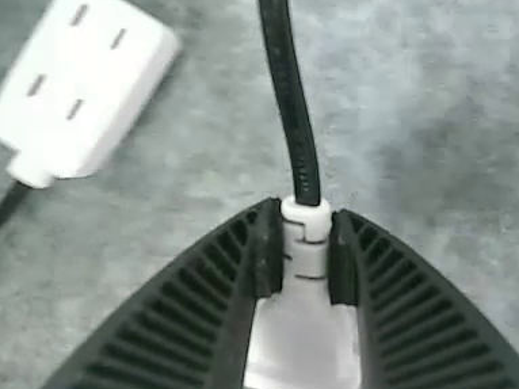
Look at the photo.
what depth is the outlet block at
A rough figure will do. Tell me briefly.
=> Looks like 172 mm.
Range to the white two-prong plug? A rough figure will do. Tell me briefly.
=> Close to 137 mm.
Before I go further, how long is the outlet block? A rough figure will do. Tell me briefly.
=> Best guess, 59 mm.
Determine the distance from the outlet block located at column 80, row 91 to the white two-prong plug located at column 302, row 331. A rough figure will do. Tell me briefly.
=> Around 91 mm.
